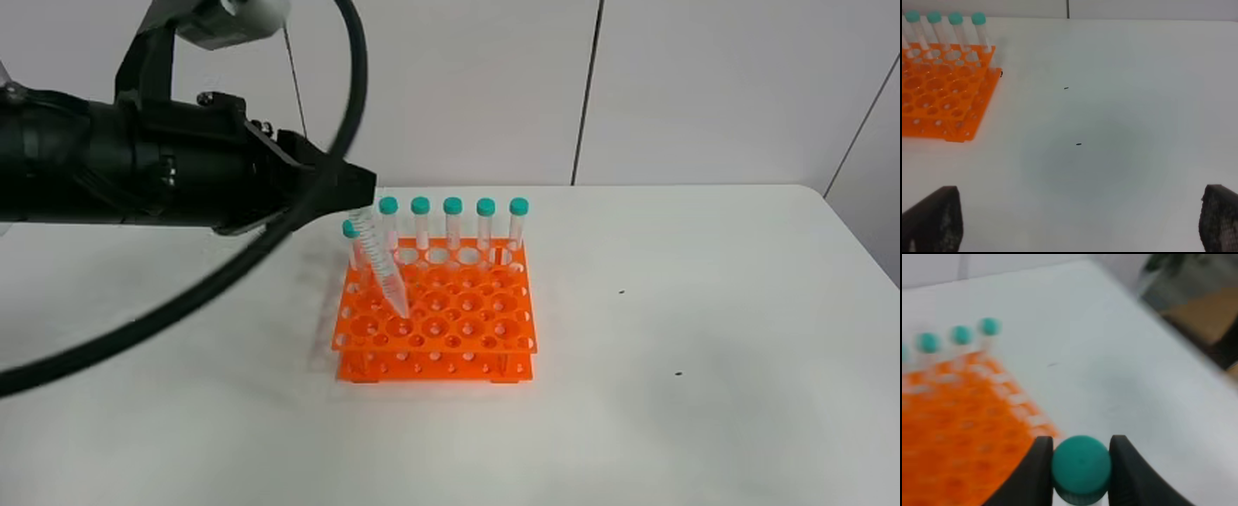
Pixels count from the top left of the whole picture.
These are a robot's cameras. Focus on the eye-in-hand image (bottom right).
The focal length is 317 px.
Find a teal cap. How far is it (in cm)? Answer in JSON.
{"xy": [1082, 464], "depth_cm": 10.5}
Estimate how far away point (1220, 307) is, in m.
2.618
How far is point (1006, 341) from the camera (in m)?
0.524
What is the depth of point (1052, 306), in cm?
62.9
